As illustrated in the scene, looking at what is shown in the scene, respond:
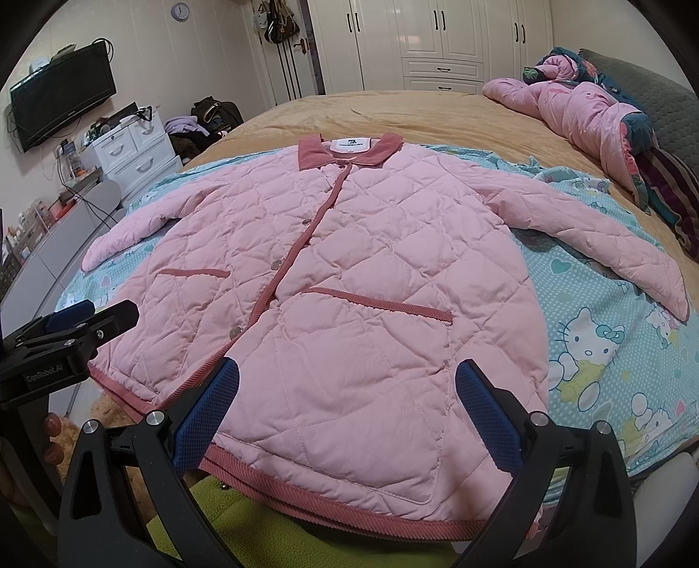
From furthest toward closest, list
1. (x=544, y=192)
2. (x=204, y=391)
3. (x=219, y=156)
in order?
(x=219, y=156) → (x=544, y=192) → (x=204, y=391)

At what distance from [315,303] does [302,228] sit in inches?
5.91

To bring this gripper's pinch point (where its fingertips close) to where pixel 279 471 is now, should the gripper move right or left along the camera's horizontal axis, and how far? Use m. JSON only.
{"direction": "left", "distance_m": 0.040}

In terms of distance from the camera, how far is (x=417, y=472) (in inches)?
4.73

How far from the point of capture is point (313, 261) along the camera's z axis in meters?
0.290

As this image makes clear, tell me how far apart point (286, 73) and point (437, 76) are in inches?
68.30

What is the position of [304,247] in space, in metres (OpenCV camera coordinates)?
(-0.053, -0.048, 0.318)

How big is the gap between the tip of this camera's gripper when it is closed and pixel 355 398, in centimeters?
4.6

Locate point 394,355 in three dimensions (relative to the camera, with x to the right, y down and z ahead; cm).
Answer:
(3.4, 4.9, 18.9)

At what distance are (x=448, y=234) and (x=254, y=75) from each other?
3.561 meters

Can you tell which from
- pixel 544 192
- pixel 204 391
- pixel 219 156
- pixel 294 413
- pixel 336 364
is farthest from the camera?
pixel 219 156

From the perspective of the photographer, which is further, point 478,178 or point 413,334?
point 478,178

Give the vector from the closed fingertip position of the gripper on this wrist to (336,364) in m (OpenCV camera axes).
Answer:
(-0.009, 0.018, 0.054)

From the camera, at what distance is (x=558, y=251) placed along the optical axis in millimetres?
276

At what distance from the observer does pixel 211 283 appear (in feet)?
0.918

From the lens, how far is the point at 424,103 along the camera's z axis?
3.322ft

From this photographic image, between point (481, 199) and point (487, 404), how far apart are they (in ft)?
1.116

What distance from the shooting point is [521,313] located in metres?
0.200

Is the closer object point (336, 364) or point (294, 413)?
point (294, 413)

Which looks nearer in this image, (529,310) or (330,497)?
(330,497)

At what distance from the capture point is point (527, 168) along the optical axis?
43.9cm

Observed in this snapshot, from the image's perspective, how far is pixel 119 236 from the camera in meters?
0.440

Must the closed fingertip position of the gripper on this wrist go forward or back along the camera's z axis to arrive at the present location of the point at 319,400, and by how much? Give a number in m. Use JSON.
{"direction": "forward", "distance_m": 0.030}

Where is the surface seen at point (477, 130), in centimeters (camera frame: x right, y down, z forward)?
(40.8, -49.4, 67.1)

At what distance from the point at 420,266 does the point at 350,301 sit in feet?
0.270

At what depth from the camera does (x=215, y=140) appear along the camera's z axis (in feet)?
5.060

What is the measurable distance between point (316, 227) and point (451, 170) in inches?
10.30
